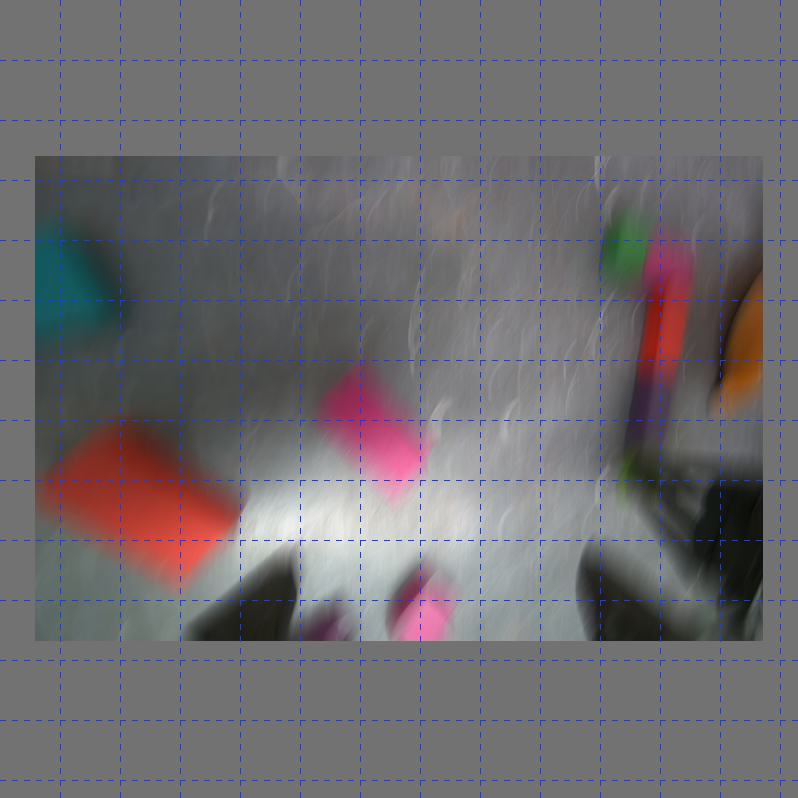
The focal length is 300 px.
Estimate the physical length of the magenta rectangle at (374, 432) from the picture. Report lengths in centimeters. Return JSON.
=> {"answer_cm": 6.0}
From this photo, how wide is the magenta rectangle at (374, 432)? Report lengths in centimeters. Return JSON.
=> {"answer_cm": 2.8}
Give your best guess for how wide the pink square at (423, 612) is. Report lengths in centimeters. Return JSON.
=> {"answer_cm": 3.4}
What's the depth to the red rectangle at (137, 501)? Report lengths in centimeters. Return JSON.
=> {"answer_cm": 11.8}
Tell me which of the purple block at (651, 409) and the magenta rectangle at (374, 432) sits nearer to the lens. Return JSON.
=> {"answer": "magenta rectangle"}
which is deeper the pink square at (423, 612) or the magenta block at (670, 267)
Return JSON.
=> {"answer": "magenta block"}
